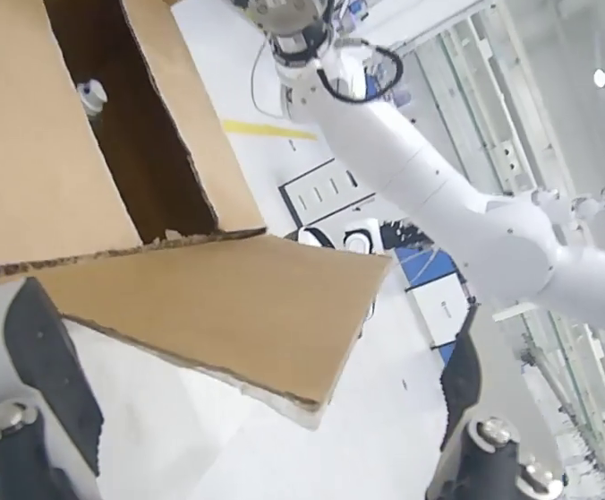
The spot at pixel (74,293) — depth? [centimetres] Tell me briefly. From the lens, the spot at pixel (74,293) is about 15.3 centimetres away.
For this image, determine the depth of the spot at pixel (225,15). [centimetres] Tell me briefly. The distance between the lens and the spot at pixel (225,15) is 393.1 centimetres.
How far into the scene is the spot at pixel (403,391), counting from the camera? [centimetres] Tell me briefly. The spot at pixel (403,391) is at a depth of 413.6 centimetres.
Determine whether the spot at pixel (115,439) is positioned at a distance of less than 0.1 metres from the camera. no
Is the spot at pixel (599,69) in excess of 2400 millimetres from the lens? yes
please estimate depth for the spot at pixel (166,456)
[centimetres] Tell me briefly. In this image, the depth of the spot at pixel (166,456) is roughly 39.7 centimetres.
